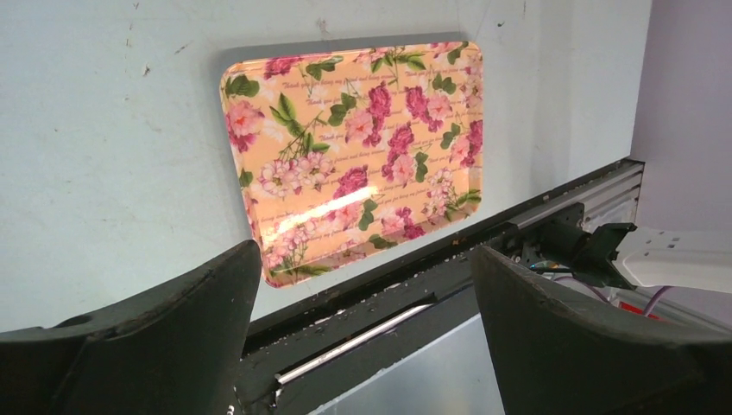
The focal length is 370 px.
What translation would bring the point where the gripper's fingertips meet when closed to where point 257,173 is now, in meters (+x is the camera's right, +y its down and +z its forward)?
(-0.099, -0.050, 0.190)

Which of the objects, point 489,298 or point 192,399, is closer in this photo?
point 192,399

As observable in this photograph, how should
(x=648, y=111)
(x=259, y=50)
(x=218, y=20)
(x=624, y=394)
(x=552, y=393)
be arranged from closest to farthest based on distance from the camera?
(x=624, y=394) → (x=552, y=393) → (x=218, y=20) → (x=259, y=50) → (x=648, y=111)

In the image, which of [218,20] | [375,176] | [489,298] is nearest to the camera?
[489,298]

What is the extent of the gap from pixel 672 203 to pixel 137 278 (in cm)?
88.8

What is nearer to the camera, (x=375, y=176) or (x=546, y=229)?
(x=375, y=176)

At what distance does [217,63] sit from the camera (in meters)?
0.30

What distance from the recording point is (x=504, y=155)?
1.686ft

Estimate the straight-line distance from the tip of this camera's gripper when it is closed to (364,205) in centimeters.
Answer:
26.0

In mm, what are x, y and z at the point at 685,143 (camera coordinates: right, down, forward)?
(575, -119, 666)

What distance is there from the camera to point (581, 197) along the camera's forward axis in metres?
0.65

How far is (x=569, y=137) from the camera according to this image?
585 mm

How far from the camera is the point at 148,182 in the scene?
29.8 cm

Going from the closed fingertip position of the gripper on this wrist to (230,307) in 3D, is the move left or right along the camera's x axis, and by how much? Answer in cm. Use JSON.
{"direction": "left", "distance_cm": 4.1}

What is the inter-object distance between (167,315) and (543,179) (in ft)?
1.95

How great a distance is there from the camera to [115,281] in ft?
1.00

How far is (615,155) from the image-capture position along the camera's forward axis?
26.57 inches

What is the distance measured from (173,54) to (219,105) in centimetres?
4.9

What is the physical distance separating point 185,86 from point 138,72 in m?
0.03

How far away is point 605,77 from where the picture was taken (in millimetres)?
593

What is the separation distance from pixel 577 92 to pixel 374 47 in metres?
0.37

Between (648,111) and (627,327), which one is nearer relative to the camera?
(627,327)

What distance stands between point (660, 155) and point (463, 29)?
0.54 m

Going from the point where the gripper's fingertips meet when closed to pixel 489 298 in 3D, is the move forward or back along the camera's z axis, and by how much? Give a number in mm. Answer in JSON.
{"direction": "back", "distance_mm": 21}

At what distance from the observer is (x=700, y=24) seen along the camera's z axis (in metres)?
0.60

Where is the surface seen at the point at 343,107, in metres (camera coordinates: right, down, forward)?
(-0.024, -0.099, 0.365)

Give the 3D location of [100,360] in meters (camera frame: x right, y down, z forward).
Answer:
(-0.044, 0.025, 0.060)
